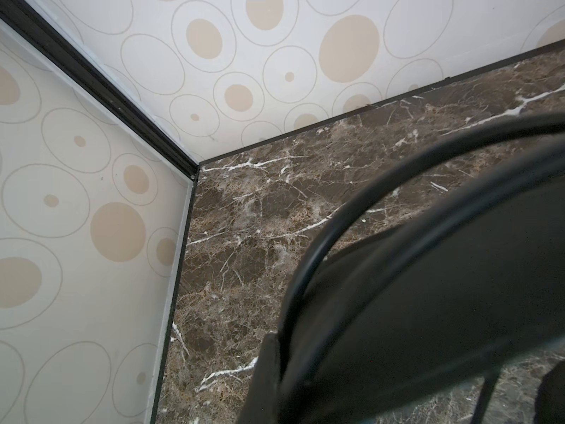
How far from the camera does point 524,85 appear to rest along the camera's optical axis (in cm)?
36.9

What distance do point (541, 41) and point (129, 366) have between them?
88.1cm

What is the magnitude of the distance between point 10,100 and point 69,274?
0.243 metres

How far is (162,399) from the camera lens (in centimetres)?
38.1

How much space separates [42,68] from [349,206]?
1.789ft

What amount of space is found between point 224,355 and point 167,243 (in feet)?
0.917

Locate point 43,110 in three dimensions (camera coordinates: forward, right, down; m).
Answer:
(0.370, -0.368, -0.146)

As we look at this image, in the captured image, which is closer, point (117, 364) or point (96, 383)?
point (96, 383)

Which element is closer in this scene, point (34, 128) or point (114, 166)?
point (34, 128)

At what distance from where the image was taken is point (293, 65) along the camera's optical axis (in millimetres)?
437

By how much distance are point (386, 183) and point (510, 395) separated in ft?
1.052

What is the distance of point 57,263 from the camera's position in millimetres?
350

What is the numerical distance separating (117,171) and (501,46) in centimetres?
73.2

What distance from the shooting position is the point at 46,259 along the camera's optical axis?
33.9 cm

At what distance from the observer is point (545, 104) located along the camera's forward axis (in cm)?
34.5

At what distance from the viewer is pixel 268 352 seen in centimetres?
7.8

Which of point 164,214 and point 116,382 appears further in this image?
point 164,214

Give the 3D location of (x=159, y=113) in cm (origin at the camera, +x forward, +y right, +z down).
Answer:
(51.3, -26.4, -19.8)

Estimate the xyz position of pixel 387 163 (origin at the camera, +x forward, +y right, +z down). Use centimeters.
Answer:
(40.3, 18.0, -7.7)

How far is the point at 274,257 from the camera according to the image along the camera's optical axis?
1.349 ft

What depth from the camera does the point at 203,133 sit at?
560 mm
